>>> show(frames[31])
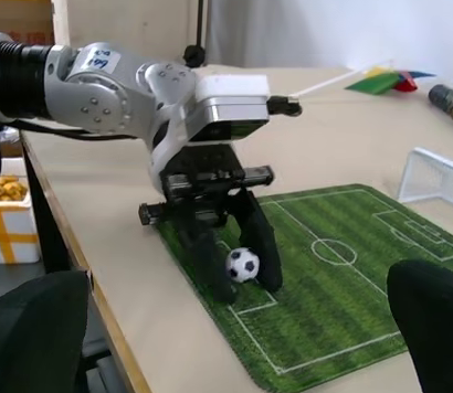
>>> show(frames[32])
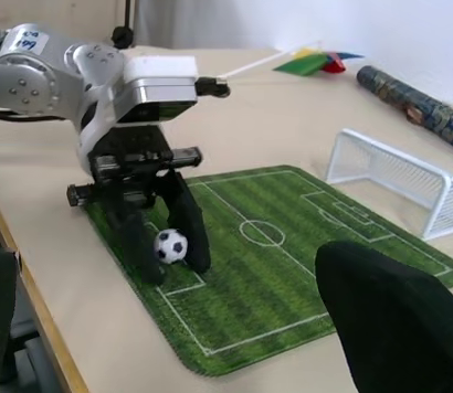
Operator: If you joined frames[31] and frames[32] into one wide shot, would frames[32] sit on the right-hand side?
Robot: yes
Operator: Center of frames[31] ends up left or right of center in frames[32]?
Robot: left
